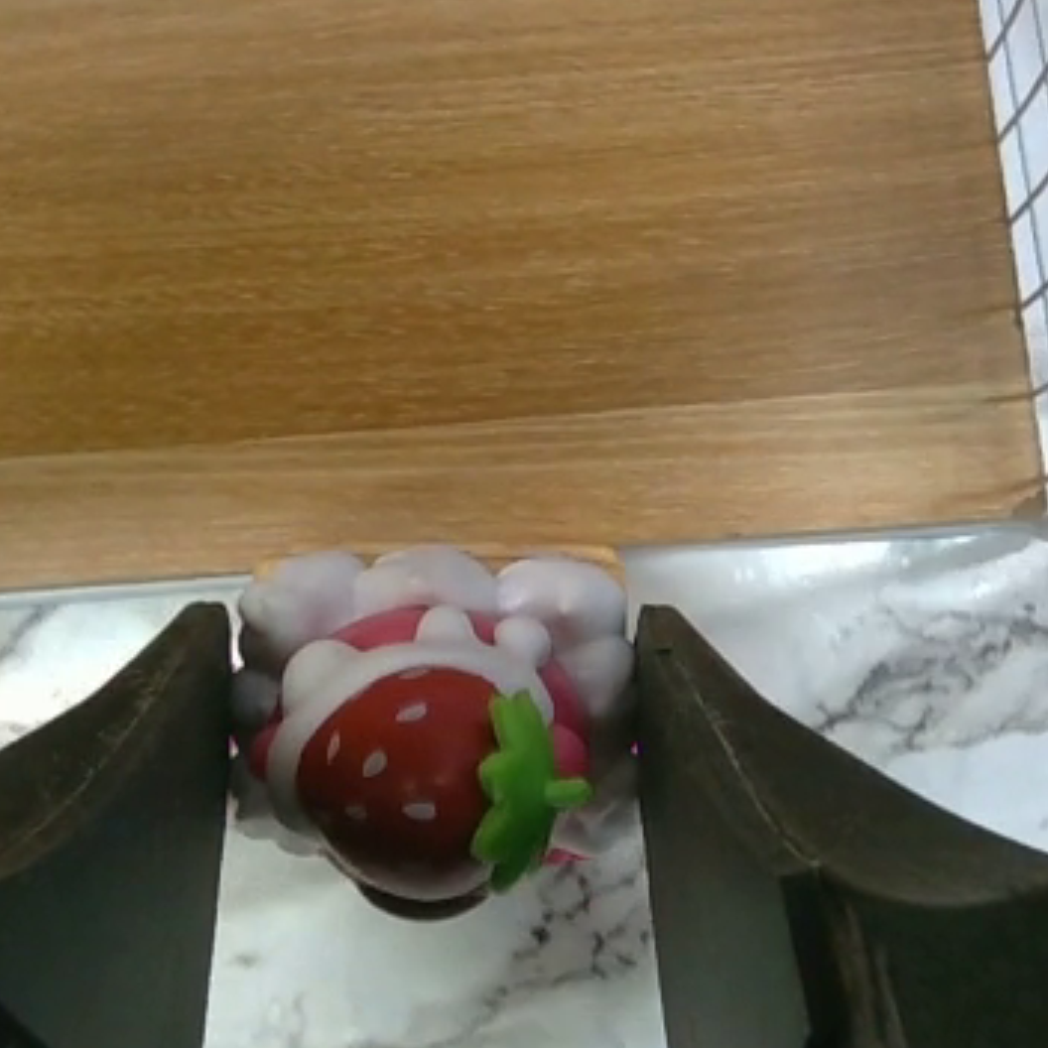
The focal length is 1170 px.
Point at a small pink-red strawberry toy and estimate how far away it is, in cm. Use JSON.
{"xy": [433, 704], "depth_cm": 12.2}
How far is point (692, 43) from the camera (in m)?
0.180
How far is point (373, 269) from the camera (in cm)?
18.0
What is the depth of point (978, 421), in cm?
16.7
